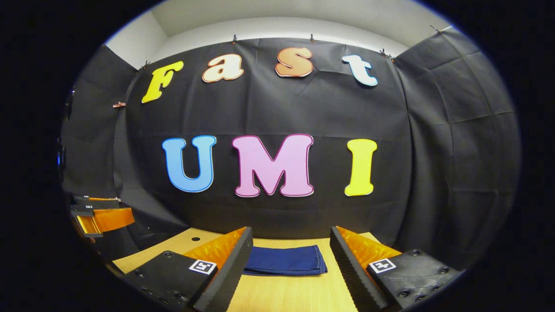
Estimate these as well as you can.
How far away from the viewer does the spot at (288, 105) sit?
~64.2 cm.
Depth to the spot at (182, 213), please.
~74.7 cm.
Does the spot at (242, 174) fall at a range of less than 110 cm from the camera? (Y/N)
Y.
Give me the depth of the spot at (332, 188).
~65.7 cm.
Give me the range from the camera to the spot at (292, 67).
~64.4 cm.
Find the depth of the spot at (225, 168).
~69.2 cm.
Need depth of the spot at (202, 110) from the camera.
~68.1 cm.
